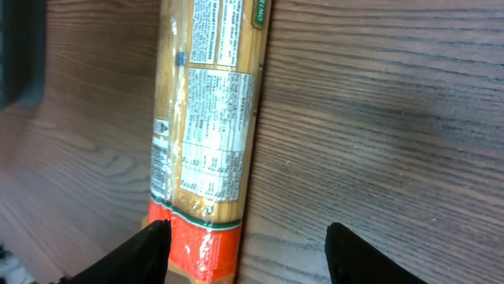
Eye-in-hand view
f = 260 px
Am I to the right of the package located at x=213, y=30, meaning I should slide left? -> yes
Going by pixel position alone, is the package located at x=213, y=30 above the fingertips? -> yes
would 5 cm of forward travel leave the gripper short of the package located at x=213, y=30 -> yes
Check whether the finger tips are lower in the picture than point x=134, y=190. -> yes
